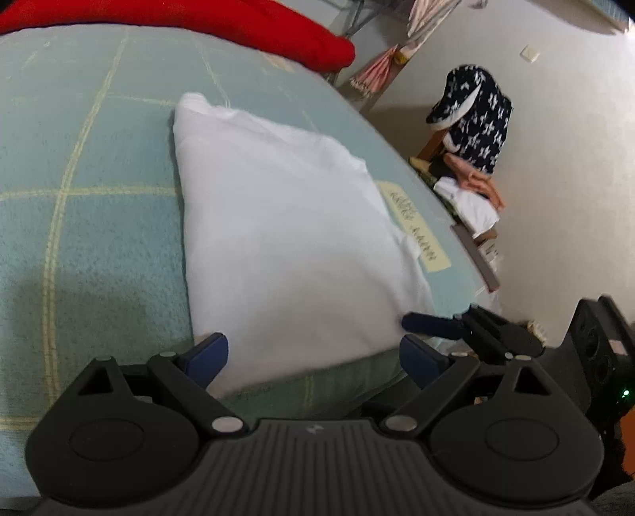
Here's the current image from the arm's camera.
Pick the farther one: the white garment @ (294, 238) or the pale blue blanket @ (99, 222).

the white garment

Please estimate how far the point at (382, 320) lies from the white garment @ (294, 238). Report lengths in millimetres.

87 millimetres

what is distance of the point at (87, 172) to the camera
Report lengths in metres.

0.143 metres

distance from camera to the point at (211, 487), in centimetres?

3.8 centimetres

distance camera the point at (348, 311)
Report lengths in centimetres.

19.4 centimetres

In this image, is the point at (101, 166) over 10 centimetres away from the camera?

yes

